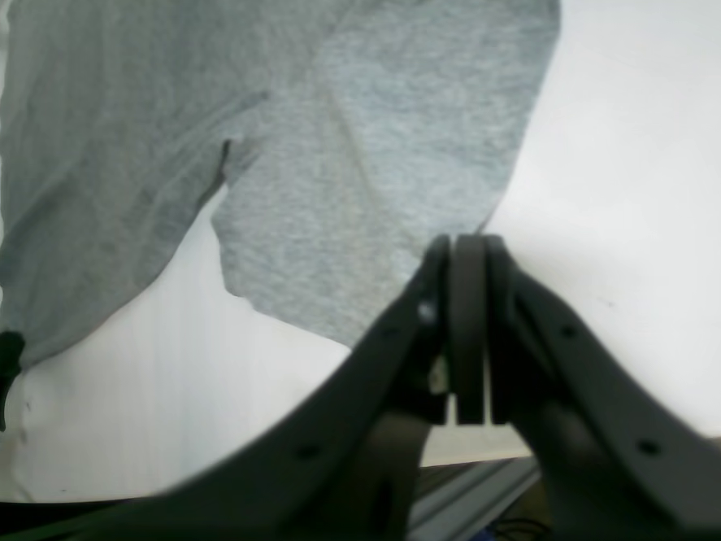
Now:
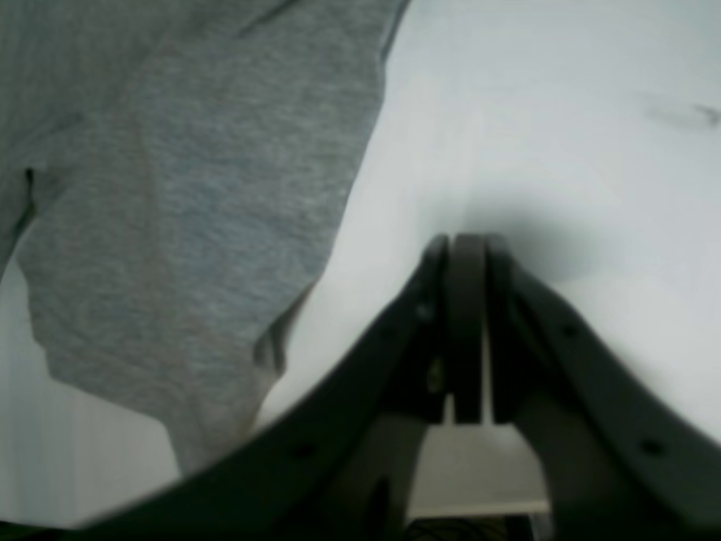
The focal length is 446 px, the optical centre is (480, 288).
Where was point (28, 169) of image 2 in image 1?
[226, 141]
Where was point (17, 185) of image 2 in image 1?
[211, 157]
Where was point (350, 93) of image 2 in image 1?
[529, 30]
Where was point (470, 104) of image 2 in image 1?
[649, 20]
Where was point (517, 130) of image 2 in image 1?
[699, 35]
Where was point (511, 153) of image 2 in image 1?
[694, 56]
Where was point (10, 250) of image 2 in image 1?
[192, 219]
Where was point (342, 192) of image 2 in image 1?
[523, 117]
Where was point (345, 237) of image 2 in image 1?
[527, 157]
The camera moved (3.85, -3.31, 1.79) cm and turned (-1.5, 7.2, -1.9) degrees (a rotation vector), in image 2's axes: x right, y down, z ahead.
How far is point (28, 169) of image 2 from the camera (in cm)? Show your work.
Same point in image 1: (226, 141)
Lens distortion: too large to triangulate
Depth: about 19.3 cm
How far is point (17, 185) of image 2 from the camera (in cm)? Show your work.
Same point in image 1: (211, 157)
Lens distortion: too large to triangulate
Depth: about 20.1 cm
